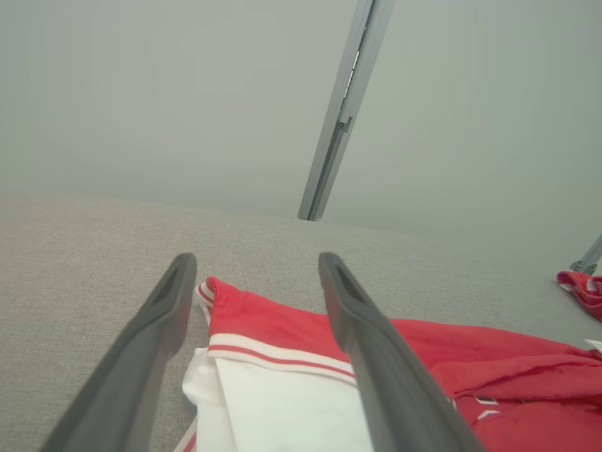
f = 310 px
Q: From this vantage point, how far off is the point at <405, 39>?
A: Close to 68.5 cm.
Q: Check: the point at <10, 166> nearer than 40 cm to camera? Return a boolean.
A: False
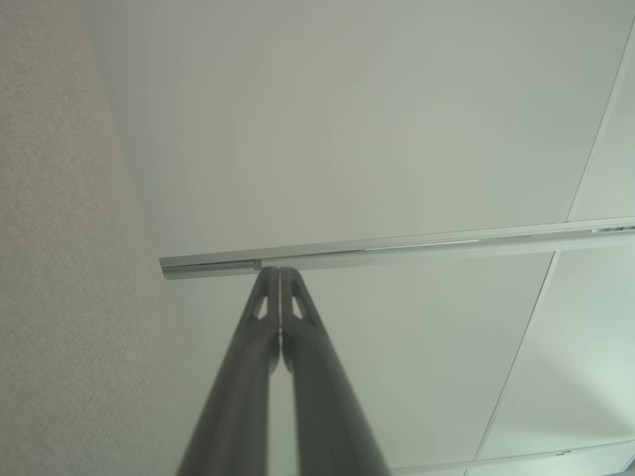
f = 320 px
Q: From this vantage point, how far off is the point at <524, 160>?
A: Close to 75.1 cm.
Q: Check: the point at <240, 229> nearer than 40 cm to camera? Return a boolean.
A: False
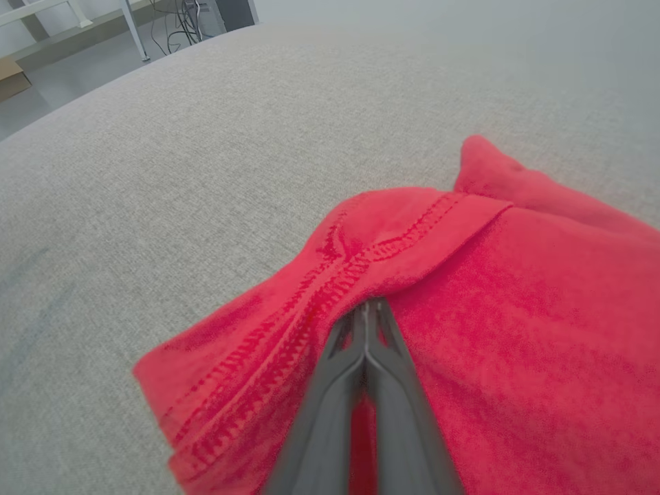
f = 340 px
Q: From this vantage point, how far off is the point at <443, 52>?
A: Close to 27.7 cm.
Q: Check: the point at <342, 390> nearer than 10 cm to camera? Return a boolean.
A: True
